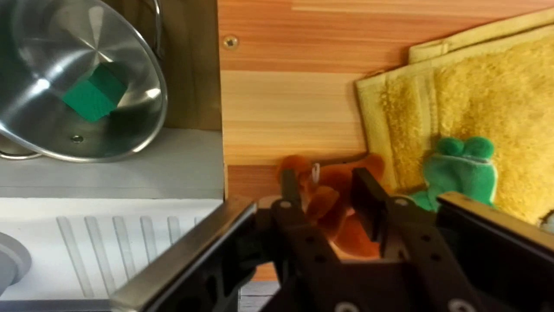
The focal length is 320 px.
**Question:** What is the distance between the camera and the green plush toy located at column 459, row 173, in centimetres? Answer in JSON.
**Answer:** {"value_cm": 16.8}

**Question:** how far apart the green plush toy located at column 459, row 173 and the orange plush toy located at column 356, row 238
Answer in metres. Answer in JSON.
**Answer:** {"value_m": 0.065}

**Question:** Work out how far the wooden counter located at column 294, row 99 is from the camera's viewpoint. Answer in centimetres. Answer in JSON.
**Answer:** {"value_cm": 17.9}

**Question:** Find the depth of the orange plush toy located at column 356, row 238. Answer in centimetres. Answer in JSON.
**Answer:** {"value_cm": 16.5}

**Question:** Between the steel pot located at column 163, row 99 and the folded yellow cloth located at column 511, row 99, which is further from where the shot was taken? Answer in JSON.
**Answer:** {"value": "steel pot"}

